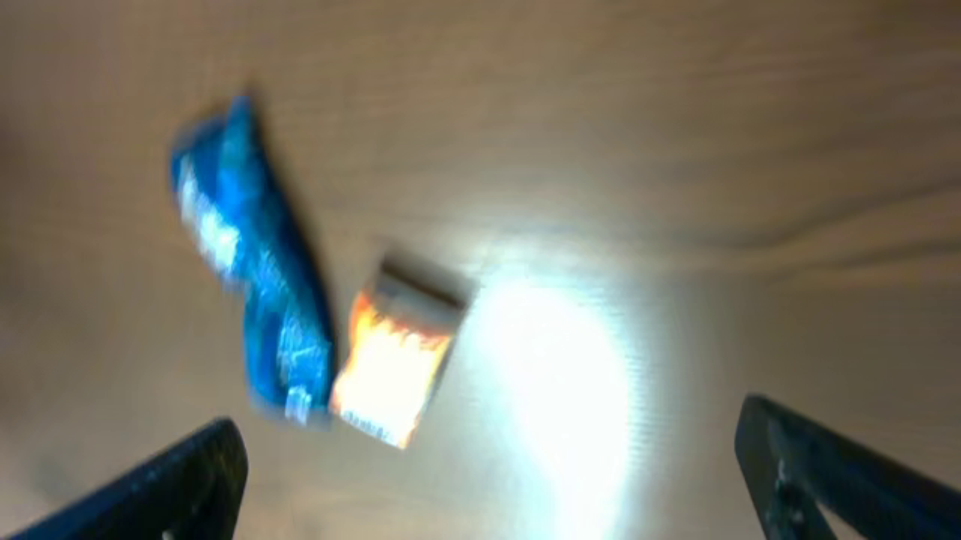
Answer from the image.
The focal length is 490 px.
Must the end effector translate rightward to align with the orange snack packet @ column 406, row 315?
No.
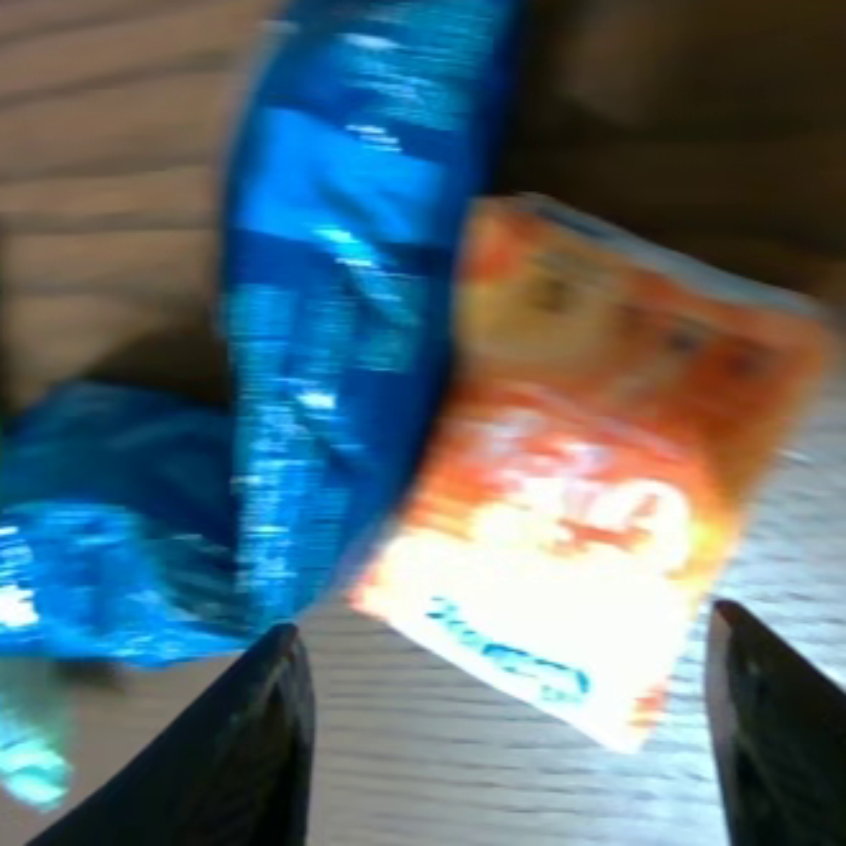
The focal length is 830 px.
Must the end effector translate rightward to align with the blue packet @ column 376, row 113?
No.
